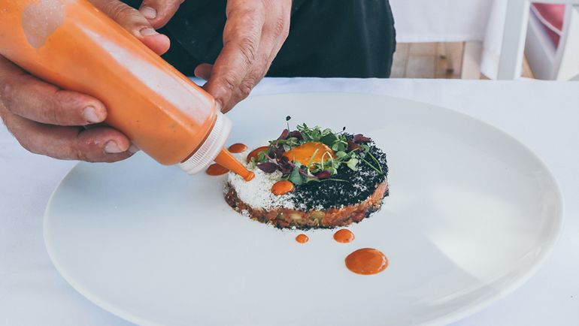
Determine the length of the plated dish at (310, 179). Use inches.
4.1 in
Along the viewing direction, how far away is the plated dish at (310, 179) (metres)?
0.579 m
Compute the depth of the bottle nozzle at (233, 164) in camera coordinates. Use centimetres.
58.3 cm
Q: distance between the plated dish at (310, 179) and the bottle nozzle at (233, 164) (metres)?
0.049 m
